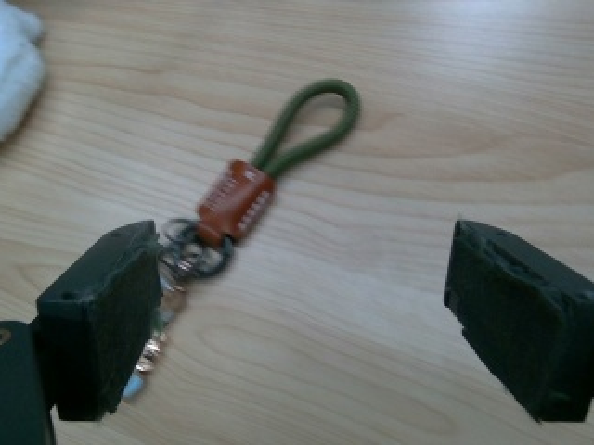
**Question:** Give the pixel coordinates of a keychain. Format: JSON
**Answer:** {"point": [240, 199]}

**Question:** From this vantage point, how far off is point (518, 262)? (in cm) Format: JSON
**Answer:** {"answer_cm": 7.7}

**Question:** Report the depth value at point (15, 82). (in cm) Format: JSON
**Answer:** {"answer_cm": 20.4}

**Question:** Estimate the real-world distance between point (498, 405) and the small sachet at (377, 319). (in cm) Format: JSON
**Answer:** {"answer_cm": null}

